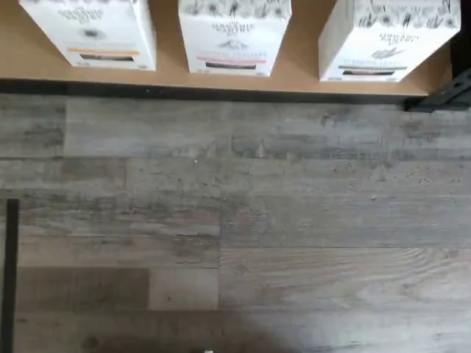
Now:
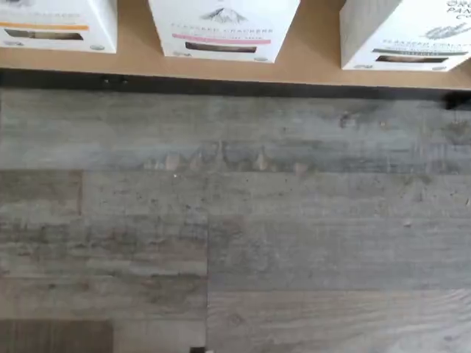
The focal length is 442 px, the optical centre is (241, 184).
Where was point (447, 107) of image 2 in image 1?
[404, 109]
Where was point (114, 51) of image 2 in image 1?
[154, 69]
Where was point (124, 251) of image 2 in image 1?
[158, 217]
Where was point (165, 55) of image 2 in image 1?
[191, 72]
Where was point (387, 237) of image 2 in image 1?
[357, 208]
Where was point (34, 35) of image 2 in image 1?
[99, 58]
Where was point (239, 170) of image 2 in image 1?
[244, 157]
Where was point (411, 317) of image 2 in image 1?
[376, 269]
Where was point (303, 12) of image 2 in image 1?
[291, 39]
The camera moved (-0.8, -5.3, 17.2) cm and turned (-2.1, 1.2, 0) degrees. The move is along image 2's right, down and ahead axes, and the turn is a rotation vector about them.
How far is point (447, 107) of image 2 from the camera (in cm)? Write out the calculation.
Same point in image 1: (404, 109)
Lens distortion: small
Corrected for the turn = (404, 109) rotated by (2.1, -1.2, 0) degrees = (395, 93)
Shift in x = 395 - 447 = -52 px
Pixels from centre = 395 - 241 = 154 px
Depth = (focal length · move right - pixels from centre · move ahead) / shift = (442 · (-0.8) - 154 · 17.2) / (-52) = (-353.6 - 2648.8) / (-52) = -3002.4 / (-52) = 57.7 cm
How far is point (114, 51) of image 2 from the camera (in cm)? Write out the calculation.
Same point in image 1: (154, 69)
Lens distortion: small
Corrected for the turn = (154, 69) rotated by (2.1, -1.2, 0) degrees = (143, 51)
Shift in x = 143 - 114 = 29 px
Pixels from centre = 143 - 241 = -98 px
Depth = (focal length · move right - pixels from centre · move ahead) / shift = (442 · (-0.8) - (-98) · 17.2) / 29 = (-353.6 - (-1685.6)) / 29 = 1332 / 29 = 45.9 cm
